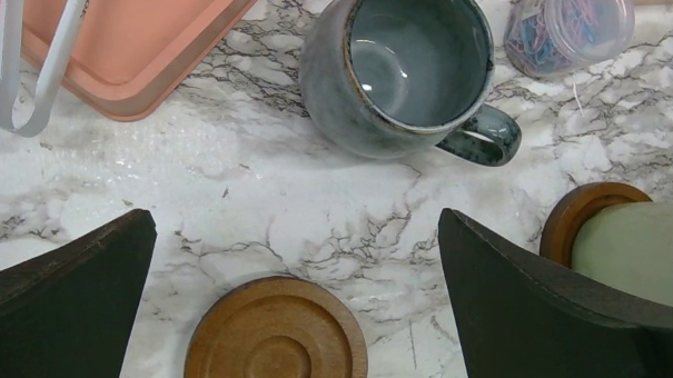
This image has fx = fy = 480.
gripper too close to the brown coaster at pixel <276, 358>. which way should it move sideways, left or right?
Right
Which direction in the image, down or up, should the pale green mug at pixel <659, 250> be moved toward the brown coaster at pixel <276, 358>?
Down
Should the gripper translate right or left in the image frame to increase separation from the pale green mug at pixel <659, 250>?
Left
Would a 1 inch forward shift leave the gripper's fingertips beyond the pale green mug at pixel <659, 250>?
No
